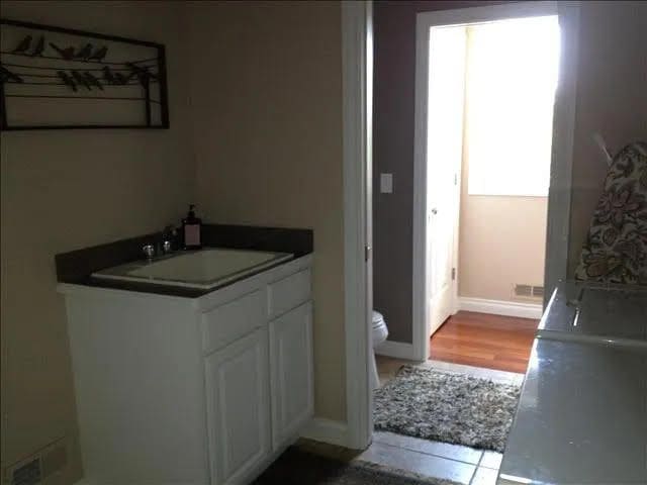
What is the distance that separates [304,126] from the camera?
8.14ft

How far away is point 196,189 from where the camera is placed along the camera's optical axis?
2732 mm

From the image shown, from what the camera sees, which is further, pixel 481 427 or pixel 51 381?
pixel 481 427

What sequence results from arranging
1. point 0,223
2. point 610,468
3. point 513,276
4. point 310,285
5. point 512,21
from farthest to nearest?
point 513,276
point 512,21
point 310,285
point 0,223
point 610,468

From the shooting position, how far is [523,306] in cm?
446

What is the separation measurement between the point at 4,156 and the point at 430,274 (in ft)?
8.51

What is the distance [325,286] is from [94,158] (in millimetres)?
1022

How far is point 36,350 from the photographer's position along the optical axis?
6.61 ft

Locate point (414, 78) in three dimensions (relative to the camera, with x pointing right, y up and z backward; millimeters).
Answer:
(506, 908, -3424)

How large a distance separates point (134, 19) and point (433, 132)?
1935 millimetres

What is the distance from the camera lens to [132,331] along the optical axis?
2016 mm

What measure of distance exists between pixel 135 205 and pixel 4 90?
0.67 m

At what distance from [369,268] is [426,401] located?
3.05 feet

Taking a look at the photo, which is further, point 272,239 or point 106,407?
point 272,239

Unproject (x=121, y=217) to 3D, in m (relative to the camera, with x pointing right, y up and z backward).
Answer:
(-0.76, 0.09, -2.33)

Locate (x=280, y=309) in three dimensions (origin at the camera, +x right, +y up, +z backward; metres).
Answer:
(-0.16, -0.26, -2.37)

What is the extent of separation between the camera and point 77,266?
2.12m

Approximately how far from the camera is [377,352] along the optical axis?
3.78 meters

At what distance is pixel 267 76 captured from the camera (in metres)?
2.51

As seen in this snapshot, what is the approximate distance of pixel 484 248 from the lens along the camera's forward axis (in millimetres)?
4512

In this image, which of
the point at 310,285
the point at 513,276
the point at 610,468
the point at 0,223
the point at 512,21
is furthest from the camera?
the point at 513,276

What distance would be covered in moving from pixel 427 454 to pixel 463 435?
0.72 ft

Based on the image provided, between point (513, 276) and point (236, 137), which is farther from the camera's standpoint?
point (513, 276)
